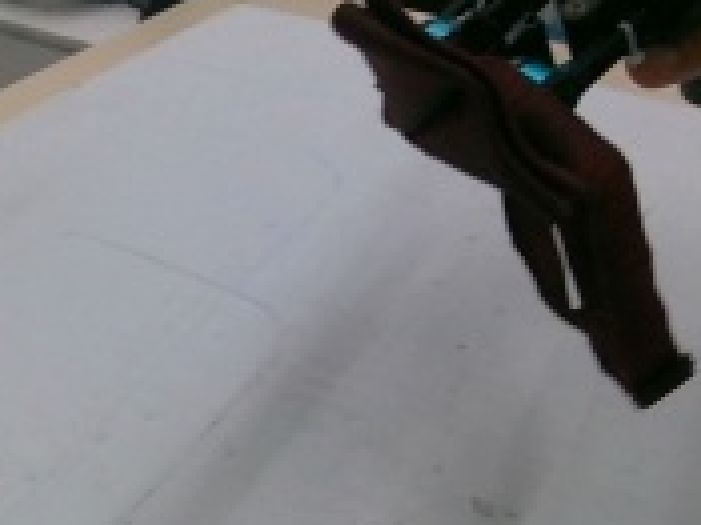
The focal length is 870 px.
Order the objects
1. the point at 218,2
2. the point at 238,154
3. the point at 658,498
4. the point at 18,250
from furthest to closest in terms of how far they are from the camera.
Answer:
the point at 218,2
the point at 238,154
the point at 18,250
the point at 658,498

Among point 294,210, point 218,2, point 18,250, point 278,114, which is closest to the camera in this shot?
point 18,250

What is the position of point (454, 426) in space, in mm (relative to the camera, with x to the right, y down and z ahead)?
(39, 62, 335)

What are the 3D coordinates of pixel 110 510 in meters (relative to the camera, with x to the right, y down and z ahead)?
(-0.082, 0.084, 0.289)

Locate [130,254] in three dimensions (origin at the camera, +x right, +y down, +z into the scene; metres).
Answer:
(-0.106, -0.004, 0.409)

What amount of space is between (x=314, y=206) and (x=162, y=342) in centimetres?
12.8

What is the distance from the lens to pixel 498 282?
41.2 centimetres

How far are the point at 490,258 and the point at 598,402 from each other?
9.9 centimetres

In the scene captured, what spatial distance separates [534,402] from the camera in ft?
1.148

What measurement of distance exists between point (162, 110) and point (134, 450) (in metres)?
0.278

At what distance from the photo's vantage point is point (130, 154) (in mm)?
484

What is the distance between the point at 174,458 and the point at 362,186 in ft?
0.691

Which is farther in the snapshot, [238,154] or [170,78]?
[170,78]

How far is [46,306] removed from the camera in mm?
374

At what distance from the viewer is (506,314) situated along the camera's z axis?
394mm

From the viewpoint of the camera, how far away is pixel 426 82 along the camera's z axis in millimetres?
183

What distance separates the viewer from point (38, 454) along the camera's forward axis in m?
0.306

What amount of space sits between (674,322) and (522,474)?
0.125 m

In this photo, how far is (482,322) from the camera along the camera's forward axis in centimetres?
38.7

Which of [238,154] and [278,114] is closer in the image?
[238,154]

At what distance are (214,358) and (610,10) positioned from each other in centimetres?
20.0

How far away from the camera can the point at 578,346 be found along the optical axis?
1.244ft

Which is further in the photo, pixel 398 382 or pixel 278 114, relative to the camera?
pixel 278 114
